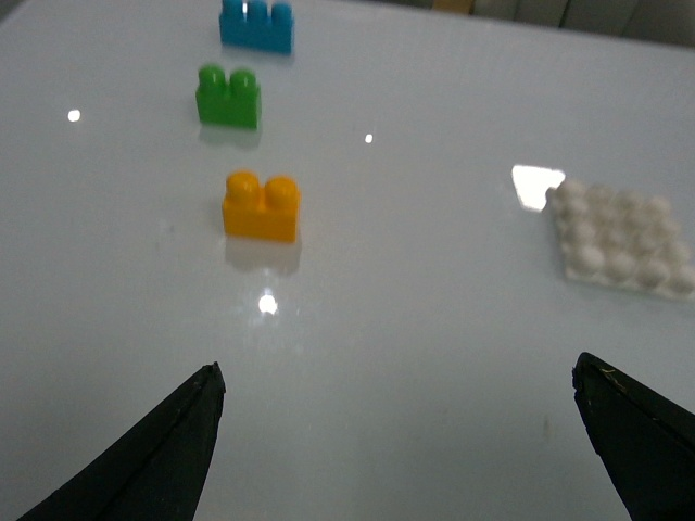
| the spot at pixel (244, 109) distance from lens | 18.1in |
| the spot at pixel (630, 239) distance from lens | 17.0in |
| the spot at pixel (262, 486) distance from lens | 10.8in |
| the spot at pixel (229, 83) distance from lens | 17.9in |
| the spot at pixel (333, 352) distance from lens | 13.3in |
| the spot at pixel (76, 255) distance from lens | 14.2in |
